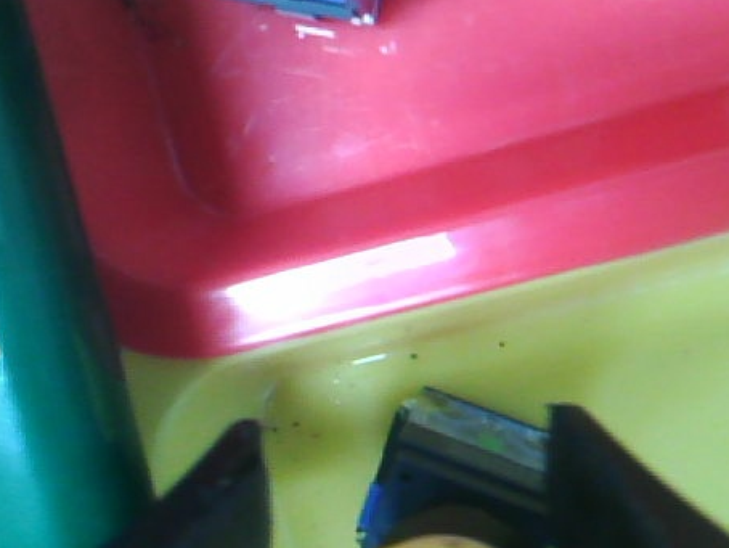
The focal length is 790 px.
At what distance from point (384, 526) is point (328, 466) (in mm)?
41

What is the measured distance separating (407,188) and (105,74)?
0.207 feet

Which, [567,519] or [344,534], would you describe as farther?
[344,534]

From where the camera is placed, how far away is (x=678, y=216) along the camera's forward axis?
12.8cm

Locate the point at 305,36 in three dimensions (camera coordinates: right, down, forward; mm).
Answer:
(-12, -49, 164)

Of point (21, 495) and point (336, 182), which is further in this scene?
point (336, 182)

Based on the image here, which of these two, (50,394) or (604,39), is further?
(604,39)

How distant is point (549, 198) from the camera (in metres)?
0.131

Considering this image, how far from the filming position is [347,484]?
0.572 ft

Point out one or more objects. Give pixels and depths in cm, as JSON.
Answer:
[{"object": "red tray", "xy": [533, 71], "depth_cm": 15.8}, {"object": "yellow tray", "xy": [726, 357], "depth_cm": 15.8}]

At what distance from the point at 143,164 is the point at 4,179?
0.176ft

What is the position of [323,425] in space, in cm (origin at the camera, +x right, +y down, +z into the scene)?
(-0.9, 3.3, 17.3)

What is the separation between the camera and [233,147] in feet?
0.554

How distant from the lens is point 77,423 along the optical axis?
0.112m

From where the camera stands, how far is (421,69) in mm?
161

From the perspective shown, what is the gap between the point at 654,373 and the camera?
0.161m

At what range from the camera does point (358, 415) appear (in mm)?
172
